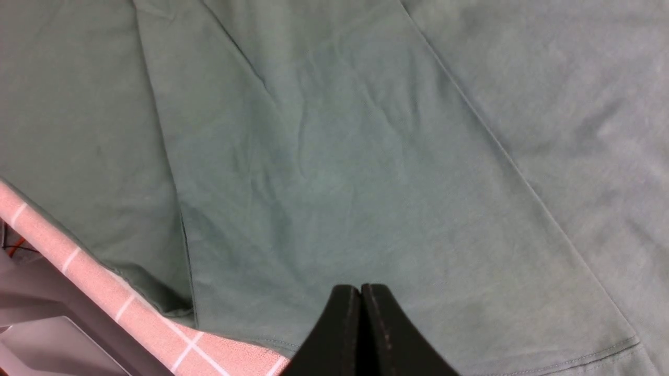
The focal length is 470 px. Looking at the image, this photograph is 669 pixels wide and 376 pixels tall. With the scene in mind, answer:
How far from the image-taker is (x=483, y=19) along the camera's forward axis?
0.965 feet

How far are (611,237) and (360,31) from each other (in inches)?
7.65

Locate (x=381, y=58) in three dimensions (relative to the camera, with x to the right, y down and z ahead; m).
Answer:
(0.023, -0.086, 0.297)

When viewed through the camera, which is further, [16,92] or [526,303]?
[16,92]

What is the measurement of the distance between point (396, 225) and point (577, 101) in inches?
5.15

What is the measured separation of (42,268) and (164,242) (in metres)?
0.351

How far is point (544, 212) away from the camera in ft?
0.913

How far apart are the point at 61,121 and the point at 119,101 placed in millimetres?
42

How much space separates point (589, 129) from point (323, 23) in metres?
0.175

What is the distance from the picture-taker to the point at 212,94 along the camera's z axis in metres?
0.306

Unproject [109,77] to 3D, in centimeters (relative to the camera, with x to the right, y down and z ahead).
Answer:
(-15.7, -8.0, 31.8)

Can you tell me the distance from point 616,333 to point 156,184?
0.290 m

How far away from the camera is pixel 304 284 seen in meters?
0.283

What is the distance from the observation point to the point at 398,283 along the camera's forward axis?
0.919 ft

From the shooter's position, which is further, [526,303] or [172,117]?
[172,117]

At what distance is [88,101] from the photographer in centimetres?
31.8

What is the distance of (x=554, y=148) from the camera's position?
0.283m

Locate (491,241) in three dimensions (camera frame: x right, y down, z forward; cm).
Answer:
(8.6, 2.6, 27.9)

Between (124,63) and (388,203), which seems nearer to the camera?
(388,203)

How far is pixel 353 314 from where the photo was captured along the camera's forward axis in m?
0.097

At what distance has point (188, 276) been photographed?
0.274 m
